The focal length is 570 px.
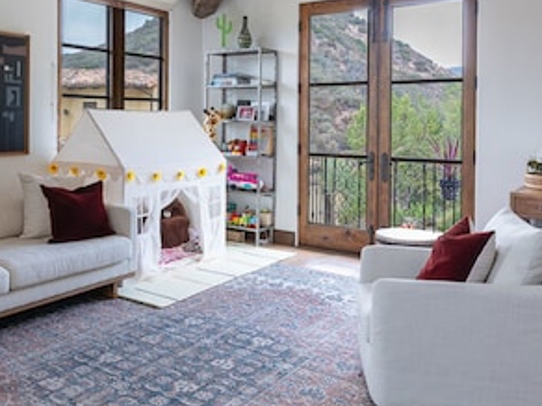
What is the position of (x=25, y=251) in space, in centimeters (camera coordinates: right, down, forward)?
(-160, 31, 358)

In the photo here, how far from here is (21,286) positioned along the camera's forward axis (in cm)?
338

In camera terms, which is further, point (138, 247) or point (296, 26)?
point (296, 26)

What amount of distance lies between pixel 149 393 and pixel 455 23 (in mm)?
4016

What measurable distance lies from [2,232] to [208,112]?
275 centimetres

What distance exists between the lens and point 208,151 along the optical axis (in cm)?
532

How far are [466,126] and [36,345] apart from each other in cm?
384

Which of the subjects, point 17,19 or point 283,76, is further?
point 283,76

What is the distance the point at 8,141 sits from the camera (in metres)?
4.32

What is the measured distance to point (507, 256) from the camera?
2757 millimetres

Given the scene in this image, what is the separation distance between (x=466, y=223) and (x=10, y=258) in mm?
2644

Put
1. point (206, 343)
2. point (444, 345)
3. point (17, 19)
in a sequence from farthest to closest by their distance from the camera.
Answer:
point (17, 19), point (206, 343), point (444, 345)

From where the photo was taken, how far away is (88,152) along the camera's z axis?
4485 millimetres

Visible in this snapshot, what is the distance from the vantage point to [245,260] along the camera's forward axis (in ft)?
17.6

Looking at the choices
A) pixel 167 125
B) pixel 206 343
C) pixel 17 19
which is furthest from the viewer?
pixel 167 125

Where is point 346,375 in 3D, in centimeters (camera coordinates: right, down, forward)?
(36, 86, 309)

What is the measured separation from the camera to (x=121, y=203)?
14.1 ft

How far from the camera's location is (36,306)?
11.8 ft

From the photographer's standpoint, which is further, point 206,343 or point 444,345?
point 206,343

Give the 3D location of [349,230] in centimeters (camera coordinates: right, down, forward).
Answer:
(74, 25, 575)

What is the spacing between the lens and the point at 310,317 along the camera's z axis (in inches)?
154

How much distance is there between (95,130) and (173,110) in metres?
1.55

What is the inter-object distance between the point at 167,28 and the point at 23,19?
180 cm
